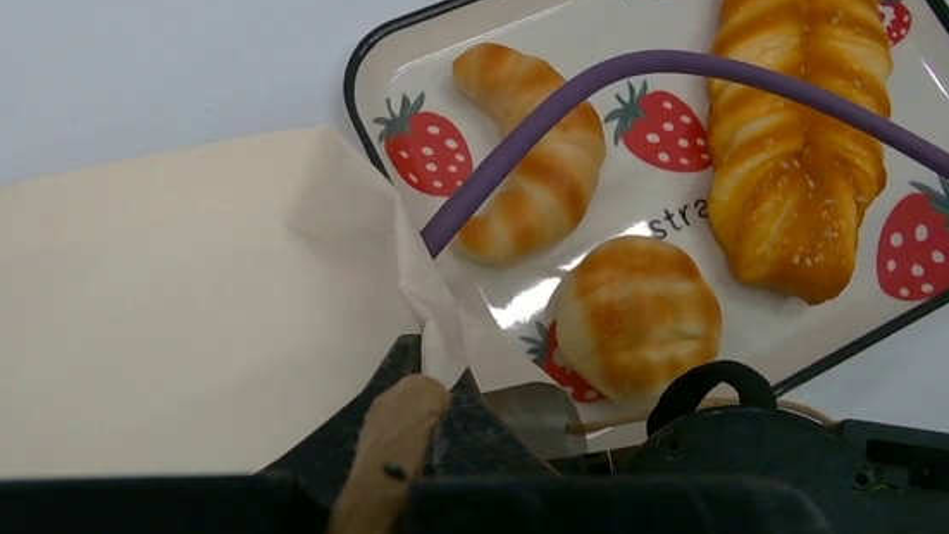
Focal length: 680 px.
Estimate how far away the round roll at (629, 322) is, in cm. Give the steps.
True size ~ 7.9 cm
Edge pixels: (568, 371), (698, 269)
Apparent size = sqrt((698 - 568)**2 + (371 - 269)**2) = 165 px
Distance from the camera = focal length * true size / apparent size = 680 * 7.9 / 165 = 32.6 cm
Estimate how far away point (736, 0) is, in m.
0.374
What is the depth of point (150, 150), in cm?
34.8
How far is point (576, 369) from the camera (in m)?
0.329
